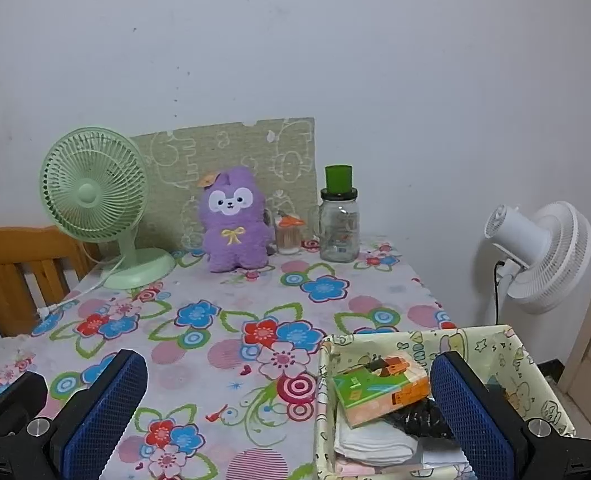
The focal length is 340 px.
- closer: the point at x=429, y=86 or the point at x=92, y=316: the point at x=92, y=316
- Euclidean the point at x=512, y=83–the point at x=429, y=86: 258 mm
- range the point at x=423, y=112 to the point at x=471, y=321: 635 mm
